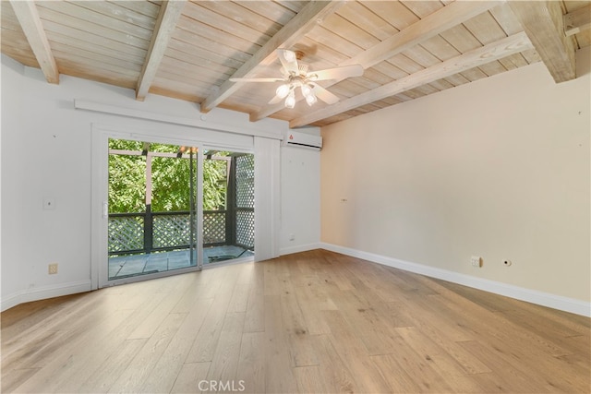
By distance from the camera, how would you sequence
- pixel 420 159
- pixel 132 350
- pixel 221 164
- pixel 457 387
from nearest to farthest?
pixel 457 387 → pixel 132 350 → pixel 420 159 → pixel 221 164

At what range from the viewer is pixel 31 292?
259 centimetres

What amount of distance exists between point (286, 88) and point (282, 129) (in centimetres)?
224

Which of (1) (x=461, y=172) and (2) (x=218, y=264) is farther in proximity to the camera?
(2) (x=218, y=264)

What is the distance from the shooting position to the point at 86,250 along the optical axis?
2881mm

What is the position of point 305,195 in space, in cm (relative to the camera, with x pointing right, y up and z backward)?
(19, 4, -489)

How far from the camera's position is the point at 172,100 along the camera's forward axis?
344 cm

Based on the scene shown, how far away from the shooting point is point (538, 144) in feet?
8.38

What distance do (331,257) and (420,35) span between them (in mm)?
3364

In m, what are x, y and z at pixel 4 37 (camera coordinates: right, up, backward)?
(-2.51, 1.38, -2.13)

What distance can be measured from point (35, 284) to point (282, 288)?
261cm

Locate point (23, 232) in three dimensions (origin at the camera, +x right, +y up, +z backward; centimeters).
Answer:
(-280, -36, -255)

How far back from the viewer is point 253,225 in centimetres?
434

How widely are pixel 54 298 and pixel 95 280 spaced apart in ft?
1.18

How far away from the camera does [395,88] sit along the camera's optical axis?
3.04 meters

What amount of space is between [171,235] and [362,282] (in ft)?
10.4

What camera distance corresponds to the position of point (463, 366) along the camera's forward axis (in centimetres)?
159

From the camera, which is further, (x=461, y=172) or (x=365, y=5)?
(x=461, y=172)

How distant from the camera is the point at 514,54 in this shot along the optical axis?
2.43 m

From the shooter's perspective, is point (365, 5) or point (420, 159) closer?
point (365, 5)

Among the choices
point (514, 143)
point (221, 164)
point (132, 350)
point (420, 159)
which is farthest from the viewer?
point (221, 164)

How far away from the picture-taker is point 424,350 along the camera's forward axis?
1.76 metres

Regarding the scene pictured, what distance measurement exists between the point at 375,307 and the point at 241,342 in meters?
1.33
